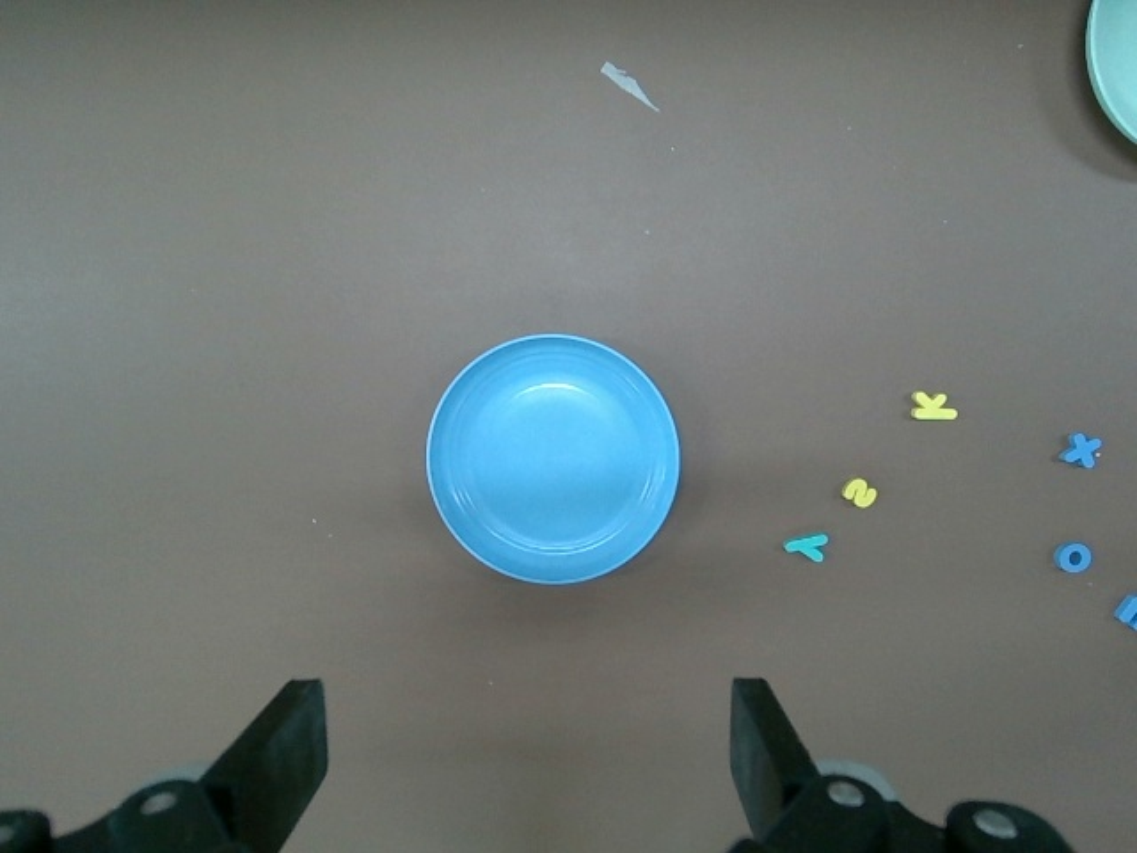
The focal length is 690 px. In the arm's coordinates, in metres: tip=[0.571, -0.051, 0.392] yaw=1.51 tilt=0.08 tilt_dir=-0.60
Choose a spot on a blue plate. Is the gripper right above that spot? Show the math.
Blue plate: at (555, 439)
Spot straight below the gripper: (580, 437)
Gap right in the picture ~ -0.020 m
Gap up in the picture ~ -0.002 m
Picture right, in the arm's axes = (cos(yaw), sin(yaw)) = (cos(1.51), sin(1.51)) = (0.061, 0.998)
Picture up, in the arm's axes = (-sin(yaw), cos(yaw)) = (-0.998, 0.061)
Move = gap right * picture right + gap up * picture up = -0.020 * (0.061, 0.998) + (-0.002) * (-0.998, 0.061) = (0.001, -0.020) m
Goal = tip + move = (0.571, -0.051) + (0.001, -0.020) = (0.572, -0.071) m
Distance to move = sqrt(0.001**2 + (-0.020)**2) = 0.02002 m
Lined up (within 0.02 m)? 0.02002 >= 0.02, so no
